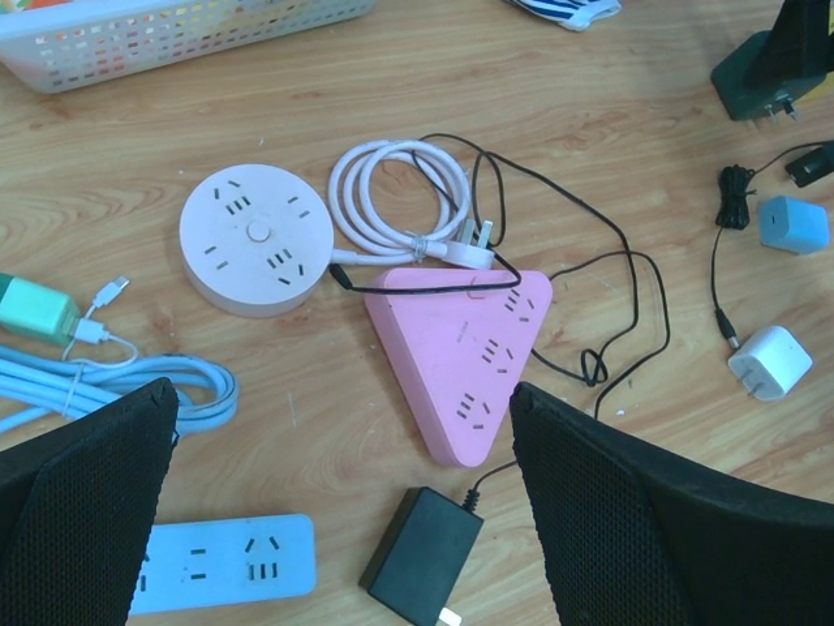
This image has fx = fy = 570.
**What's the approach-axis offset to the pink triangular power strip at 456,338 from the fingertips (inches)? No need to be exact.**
6 in

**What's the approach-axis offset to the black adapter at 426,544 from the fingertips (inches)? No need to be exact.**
1 in

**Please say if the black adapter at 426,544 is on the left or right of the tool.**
right

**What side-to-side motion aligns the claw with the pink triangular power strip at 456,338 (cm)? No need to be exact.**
7 cm right

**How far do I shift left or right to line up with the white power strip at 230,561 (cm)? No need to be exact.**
6 cm left

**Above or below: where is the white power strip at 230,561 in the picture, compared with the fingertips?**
below

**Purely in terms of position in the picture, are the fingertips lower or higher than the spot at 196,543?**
higher

